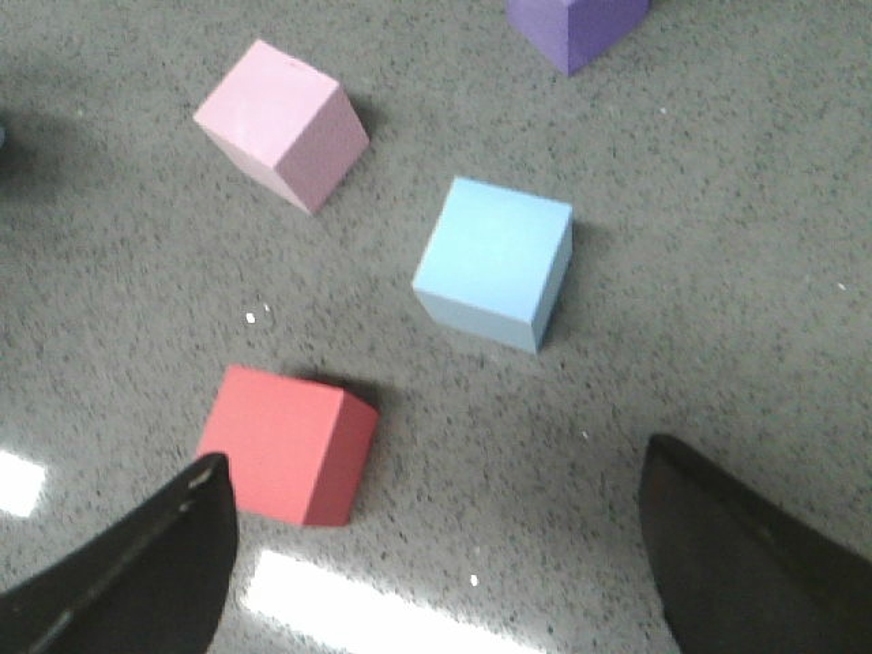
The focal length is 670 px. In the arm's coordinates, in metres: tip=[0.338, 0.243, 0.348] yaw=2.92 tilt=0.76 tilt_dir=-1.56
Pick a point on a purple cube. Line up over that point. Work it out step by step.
Purple cube: at (570, 30)
Where the gripper would land: (552, 548)
Gap right in the picture ≈ 0.034 m
Gap up in the picture ≈ 0.262 m
Picture right, in the arm's axes = (cos(yaw), sin(yaw)) = (cos(2.92), sin(2.92)) = (-0.976, 0.220)
Picture up, in the arm's axes = (-sin(yaw), cos(yaw)) = (-0.220, -0.976)
Move = gap right × picture right + gap up × picture up = 0.034 × (-0.976, 0.220) + 0.262 × (-0.220, -0.976) = (-0.091, -0.248) m
Goal = tip + move = (0.338, 0.243) + (-0.091, -0.248) = (0.247, -0.005) m
Length of the move = √((-0.091)² + (-0.248)²) = 0.264 m
Lined up before the move (within 0.02 m)? 0.264 ≥ 0.02, so no
